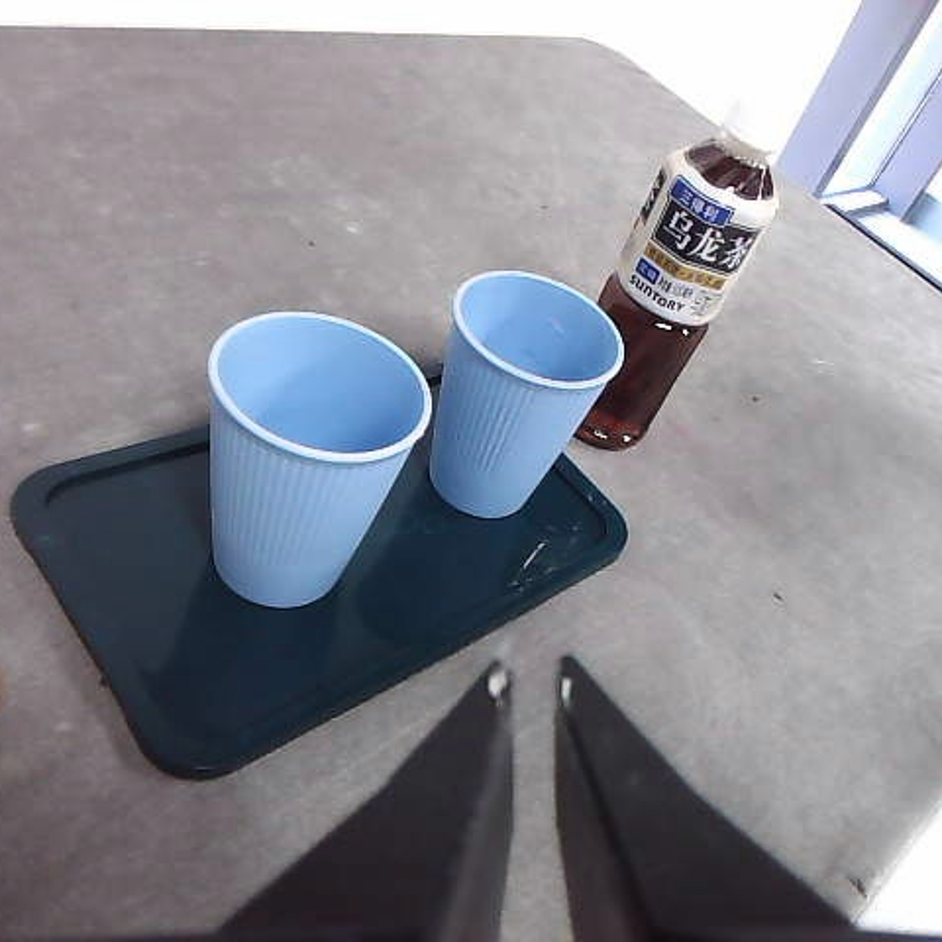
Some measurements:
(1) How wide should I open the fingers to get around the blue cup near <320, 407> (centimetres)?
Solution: 7.4 centimetres
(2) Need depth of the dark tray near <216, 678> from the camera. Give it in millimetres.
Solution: 360 millimetres
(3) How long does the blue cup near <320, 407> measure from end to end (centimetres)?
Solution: 12.2 centimetres
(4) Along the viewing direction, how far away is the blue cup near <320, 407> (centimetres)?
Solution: 38.7 centimetres
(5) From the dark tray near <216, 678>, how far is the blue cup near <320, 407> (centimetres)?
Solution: 12.0 centimetres
